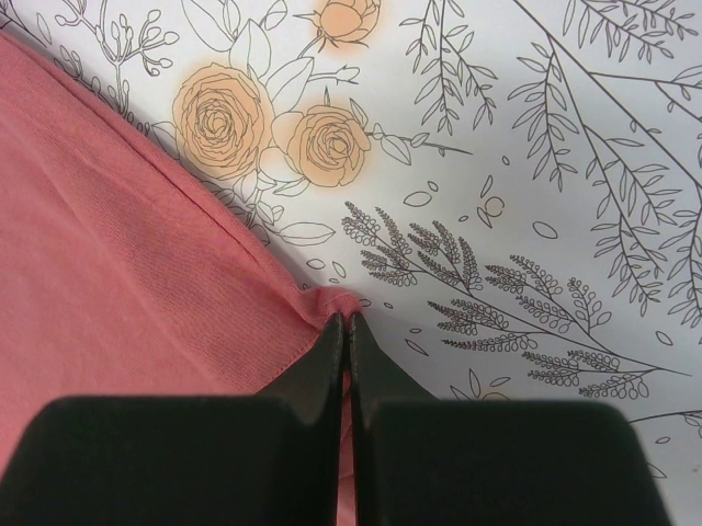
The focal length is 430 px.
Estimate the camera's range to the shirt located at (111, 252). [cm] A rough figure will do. approximately 16 cm
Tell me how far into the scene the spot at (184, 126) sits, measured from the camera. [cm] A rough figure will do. approximately 15 cm
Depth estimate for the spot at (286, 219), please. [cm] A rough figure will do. approximately 15 cm
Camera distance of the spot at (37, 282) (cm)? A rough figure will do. approximately 19 cm
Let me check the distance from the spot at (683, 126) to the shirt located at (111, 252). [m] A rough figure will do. approximately 0.19 m
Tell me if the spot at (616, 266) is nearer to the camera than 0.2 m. yes
